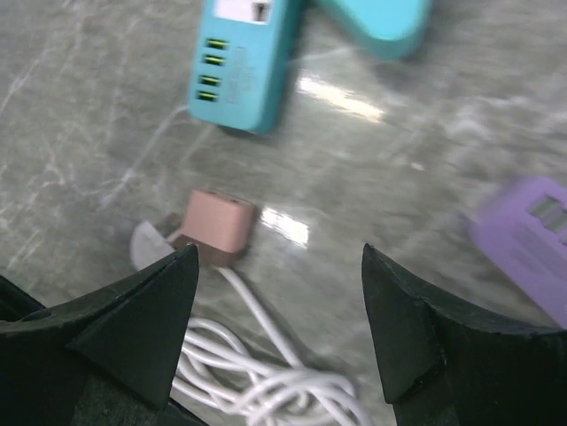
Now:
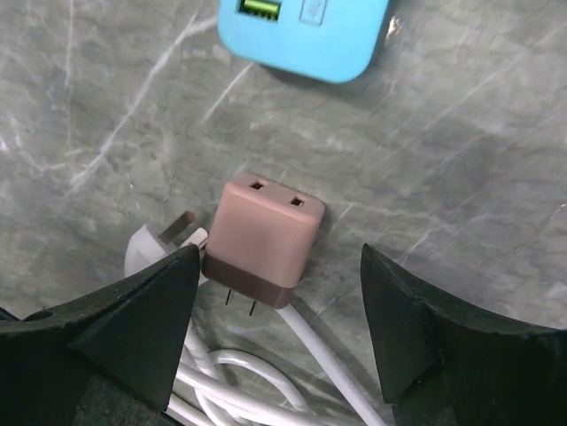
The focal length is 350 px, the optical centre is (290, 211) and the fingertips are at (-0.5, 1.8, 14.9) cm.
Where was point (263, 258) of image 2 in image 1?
[215, 235]
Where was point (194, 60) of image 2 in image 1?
[181, 125]
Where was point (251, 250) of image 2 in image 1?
[208, 230]
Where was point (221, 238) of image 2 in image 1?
[190, 223]
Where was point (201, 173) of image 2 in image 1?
[183, 191]
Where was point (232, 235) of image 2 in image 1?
[197, 220]
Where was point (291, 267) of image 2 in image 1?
[229, 238]
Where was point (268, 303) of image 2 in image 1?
[217, 263]
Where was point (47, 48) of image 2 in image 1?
[98, 121]
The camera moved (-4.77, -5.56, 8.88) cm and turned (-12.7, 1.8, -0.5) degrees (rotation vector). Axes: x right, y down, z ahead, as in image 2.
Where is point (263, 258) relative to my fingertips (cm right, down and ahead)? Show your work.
Same point in image 1: (215, 235)
Lens distortion: small
Corrected for the turn = (215, 235) rotated by (12.7, -1.8, 0.5) degrees = (203, 156)
Parallax in y = 156 - 258 = -102 px
Pixels from centre = 156 - 211 = -55 px
Depth = (focal length × move down - pixels from centre × move ahead) / parallax = (350 × (-5.56) - (-55) × 8.88) / (-102) = (-1946 - (-488.4)) / (-102) = -1457.6 / (-102) = 14.3 cm
Right of the camera = (x - centre x) × depth / focal length = (263 - 290) × 14.3 / 350 = -1.1 cm
Down from the camera = (y - centre y) × depth / focal length = (258 - 211) × 14.3 / 350 = 1.9 cm
From the fingertips = (right, down, depth) - fingertips = (-1.1, 1.9, 14.3) - (-0.5, 1.8, 14.9) = (-0.6, 0.1, -0.6) cm
Between the fingers? yes
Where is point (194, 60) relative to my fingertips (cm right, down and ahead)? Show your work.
Same point in image 1: (181, 125)
Lens distortion: small
Corrected for the turn = (181, 125) rotated by (12.7, -1.8, 0.5) degrees = (160, 34)
Parallax in x = 160 - 194 = -34 px
Pixels from centre = 160 - 290 = -130 px
Depth = (focal length × move right - pixels from centre × move ahead) / parallax = (350 × (-4.77) - (-130) × 8.88) / (-34) = (-1669.5 - (-1154.4)) / (-34) = -515.1 / (-34) = 15.2 cm
Right of the camera = (x - centre x) × depth / focal length = (194 - 290) × 15.2 / 350 = -4.2 cm
Down from the camera = (y - centre y) × depth / focal length = (60 - 211) × 15.2 / 350 = -6.6 cm
From the fingertips = (right, down, depth) - fingertips = (-4.2, -6.6, 15.2) - (-0.5, 1.8, 14.9) = (-3.7, -8.4, 0.3) cm
Between the fingers? no
